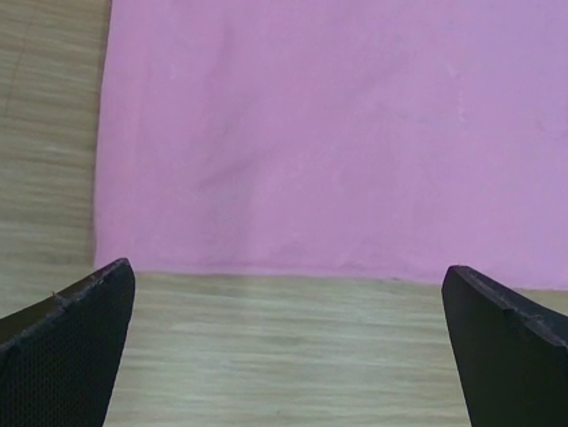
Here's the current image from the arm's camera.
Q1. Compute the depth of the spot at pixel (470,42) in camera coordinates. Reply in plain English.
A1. Approximately 15.3 inches.

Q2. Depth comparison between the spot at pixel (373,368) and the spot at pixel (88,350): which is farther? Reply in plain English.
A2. the spot at pixel (373,368)

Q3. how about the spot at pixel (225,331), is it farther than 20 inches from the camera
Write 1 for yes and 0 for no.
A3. 0

